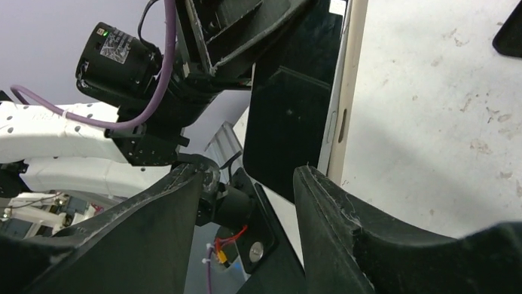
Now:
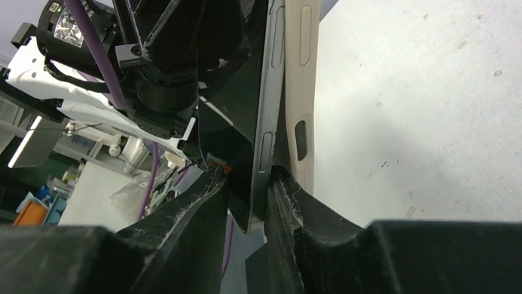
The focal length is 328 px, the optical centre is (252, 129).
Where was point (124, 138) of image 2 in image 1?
[69, 216]
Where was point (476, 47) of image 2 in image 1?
[396, 82]
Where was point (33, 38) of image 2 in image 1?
[8, 100]
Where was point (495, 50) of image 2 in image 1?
[409, 82]
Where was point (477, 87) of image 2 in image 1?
[402, 109]
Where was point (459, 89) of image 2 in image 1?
[390, 113]
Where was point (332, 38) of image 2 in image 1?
hidden
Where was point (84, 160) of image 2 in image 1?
hidden
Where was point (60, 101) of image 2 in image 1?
[25, 166]
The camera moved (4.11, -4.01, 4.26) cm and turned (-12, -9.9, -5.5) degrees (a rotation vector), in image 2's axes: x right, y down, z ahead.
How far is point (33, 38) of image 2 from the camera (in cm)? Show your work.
Match in image 1: (8, 100)
Lens distortion: small
With the camera's turn undone = (8, 100) rotated by (12, 9.9, 5.5) degrees = (85, 15)
Shift in x = 85 - 33 = 52 px
Pixels from centre = 85 - 252 = -167 px
Depth = (focal length * move right - pixels from centre * move ahead) / shift = (328 * 4.11 - (-167) * 4.26) / 52 = (1348.08 - (-711.42)) / 52 = 2059.5 / 52 = 39.6 cm
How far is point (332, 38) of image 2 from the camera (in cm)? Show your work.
Match in image 1: hidden, so can't triangulate
Depth by eye ~ 55.8 cm
